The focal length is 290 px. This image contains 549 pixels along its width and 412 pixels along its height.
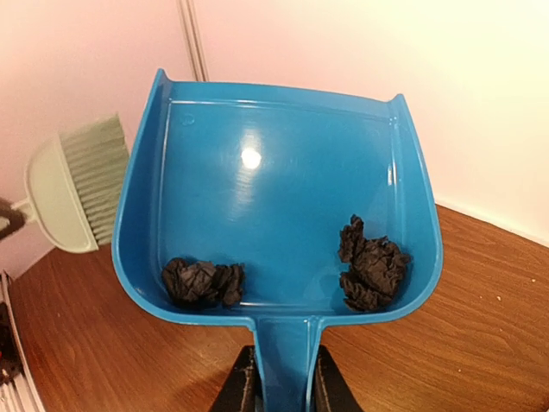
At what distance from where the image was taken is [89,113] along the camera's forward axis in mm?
562

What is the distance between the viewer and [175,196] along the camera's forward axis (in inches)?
4.72

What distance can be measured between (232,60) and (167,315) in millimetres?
720

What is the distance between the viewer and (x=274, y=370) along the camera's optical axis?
78mm

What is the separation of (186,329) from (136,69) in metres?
0.61

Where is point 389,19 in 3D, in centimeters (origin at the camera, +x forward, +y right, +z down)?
(39.6, 19.2, -31.2)

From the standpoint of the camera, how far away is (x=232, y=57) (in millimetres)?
665

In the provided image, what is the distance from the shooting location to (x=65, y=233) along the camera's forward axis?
0.24 metres

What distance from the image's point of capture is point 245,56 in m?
0.64

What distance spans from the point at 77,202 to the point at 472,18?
56.4 cm

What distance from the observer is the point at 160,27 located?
616mm

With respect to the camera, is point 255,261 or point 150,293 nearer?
point 150,293

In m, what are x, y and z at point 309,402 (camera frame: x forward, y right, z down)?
(0.075, 0.010, 0.059)

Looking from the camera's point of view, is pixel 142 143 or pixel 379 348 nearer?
pixel 142 143

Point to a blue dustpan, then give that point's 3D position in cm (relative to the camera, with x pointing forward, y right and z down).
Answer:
[274, 214], at (12.1, 0.0, 0.4)

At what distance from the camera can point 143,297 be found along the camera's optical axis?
0.261 ft

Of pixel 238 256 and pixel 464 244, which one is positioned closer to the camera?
pixel 238 256

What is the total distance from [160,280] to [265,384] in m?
0.06
